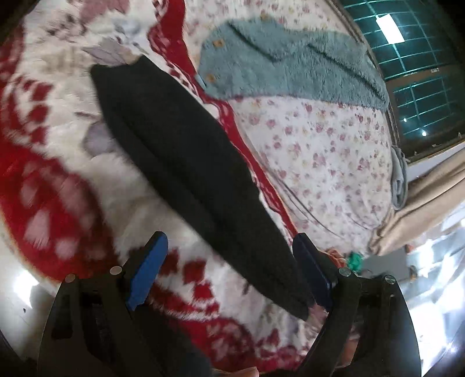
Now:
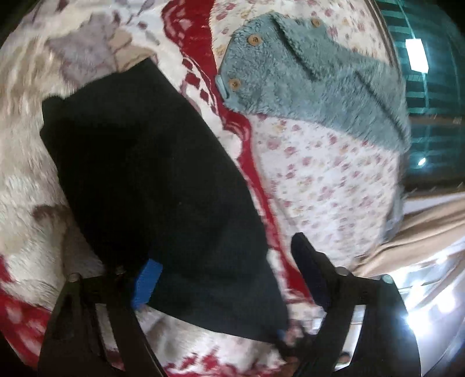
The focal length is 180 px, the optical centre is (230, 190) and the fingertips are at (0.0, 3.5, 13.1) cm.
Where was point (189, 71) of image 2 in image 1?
[171, 69]
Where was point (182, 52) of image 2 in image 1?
[166, 60]
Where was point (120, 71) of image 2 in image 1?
[128, 64]
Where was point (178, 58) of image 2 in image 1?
[162, 61]
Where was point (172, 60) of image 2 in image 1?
[159, 63]
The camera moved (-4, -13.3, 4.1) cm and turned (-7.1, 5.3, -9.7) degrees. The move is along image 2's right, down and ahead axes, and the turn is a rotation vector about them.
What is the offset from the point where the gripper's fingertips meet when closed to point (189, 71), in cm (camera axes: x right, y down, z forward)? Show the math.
In image 1: (171, 69)
Lens distortion: too large to triangulate
Depth ≈ 20.9 cm
Right of the camera ≈ -5.8 cm
Down from the camera ≈ -16.8 cm
Offset = (right, down, depth) − fingertips = (-5.8, -16.8, 20.9) − (0.0, 3.5, 13.1) = (-5.8, -20.3, 7.8) cm
Would the fingertips close on that exact spot? no
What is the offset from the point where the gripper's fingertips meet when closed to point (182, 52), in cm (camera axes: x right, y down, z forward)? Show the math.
In image 1: (166, 60)
Lens distortion: too large to triangulate
Depth ≈ 20.6 cm
Right of the camera ≈ -7.3 cm
Down from the camera ≈ -20.9 cm
Offset = (right, down, depth) − fingertips = (-7.3, -20.9, 20.6) − (0.0, 3.5, 13.1) = (-7.3, -24.4, 7.5) cm
Would the fingertips close on that exact spot? no
